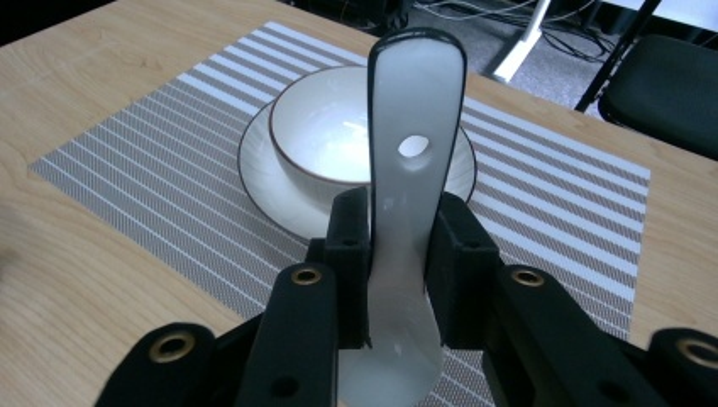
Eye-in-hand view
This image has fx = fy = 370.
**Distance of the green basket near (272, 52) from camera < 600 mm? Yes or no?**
I can't tell, because I don't see any green basket.

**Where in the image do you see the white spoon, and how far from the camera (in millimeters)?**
(412, 170), 84 mm

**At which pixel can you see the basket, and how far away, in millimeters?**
I don't see the basket anywhere in the frame.

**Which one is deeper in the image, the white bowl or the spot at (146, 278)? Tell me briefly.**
Probably the white bowl.

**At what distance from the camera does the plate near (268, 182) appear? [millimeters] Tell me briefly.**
282 mm, roughly.

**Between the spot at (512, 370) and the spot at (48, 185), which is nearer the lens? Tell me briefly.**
Should be the spot at (512, 370).

